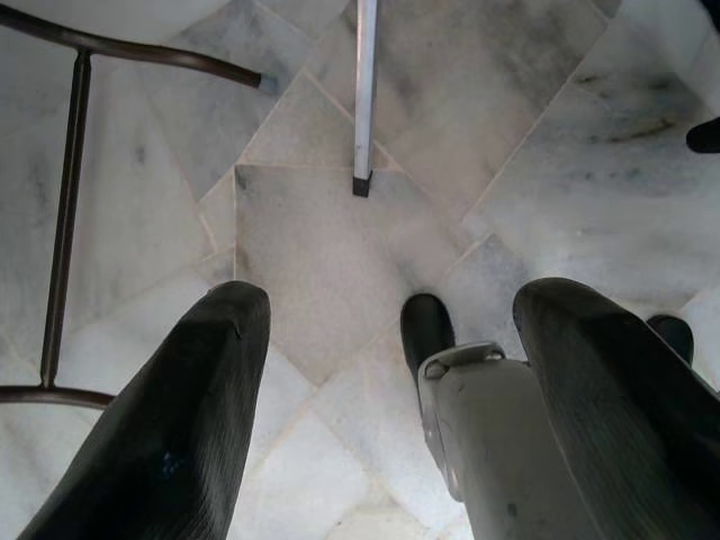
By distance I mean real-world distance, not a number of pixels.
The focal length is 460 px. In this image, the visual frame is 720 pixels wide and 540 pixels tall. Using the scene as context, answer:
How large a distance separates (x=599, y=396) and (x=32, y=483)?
0.881m

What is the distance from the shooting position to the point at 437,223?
2.039 ft

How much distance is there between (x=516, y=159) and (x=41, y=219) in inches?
27.41

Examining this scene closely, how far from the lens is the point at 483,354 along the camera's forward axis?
0.334m

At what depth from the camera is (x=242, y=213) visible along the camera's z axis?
2.116 ft

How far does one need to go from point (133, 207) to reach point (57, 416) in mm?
339

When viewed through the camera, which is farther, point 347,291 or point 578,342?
point 347,291

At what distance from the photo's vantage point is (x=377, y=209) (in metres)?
0.628

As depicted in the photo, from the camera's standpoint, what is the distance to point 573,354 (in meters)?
0.077

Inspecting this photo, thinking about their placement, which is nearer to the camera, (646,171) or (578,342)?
(578,342)

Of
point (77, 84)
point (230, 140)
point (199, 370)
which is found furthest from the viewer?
point (230, 140)

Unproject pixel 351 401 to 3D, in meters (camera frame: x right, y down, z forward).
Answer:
(-0.018, 0.189, 0.633)

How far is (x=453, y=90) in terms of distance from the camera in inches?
24.38

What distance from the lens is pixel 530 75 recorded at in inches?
24.08

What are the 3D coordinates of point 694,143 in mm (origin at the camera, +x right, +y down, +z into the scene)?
(420, -156, 573)

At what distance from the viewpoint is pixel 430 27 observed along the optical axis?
620mm

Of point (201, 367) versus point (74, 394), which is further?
point (74, 394)

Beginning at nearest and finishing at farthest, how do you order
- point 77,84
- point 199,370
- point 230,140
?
point 199,370
point 77,84
point 230,140

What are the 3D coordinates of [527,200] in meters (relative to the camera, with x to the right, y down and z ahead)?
(0.220, -0.089, 0.612)

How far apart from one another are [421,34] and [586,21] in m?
0.220

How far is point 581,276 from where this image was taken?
23.99 inches

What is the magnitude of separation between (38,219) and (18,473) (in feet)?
1.279

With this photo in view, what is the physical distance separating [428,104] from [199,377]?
0.618 meters
